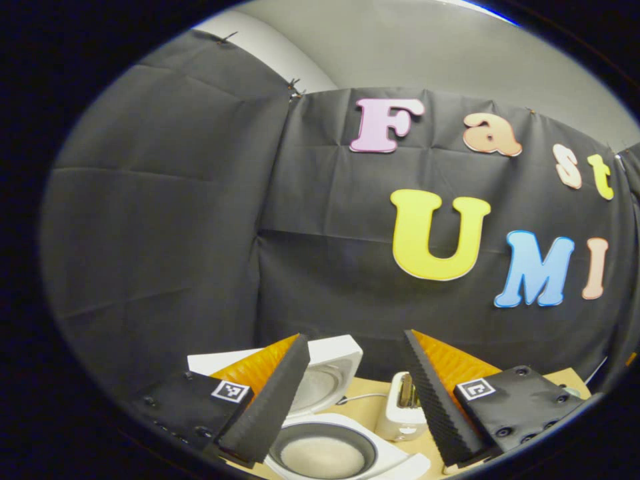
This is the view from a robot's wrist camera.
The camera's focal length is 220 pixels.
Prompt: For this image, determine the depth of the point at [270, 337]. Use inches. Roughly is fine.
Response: Its depth is about 34 inches.

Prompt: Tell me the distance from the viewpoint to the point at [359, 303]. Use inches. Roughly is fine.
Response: 28 inches.

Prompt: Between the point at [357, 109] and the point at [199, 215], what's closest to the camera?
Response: The point at [199, 215] is closest.

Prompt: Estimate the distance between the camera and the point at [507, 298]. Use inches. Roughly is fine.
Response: 20 inches.

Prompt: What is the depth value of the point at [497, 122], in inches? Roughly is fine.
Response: Maybe 20 inches.

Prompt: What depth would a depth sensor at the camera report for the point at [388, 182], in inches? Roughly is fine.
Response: The point at [388, 182] sits about 27 inches away.

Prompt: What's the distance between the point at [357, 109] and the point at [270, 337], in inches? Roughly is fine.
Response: 48 inches

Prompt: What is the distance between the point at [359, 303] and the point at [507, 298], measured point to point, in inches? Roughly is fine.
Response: About 22 inches.

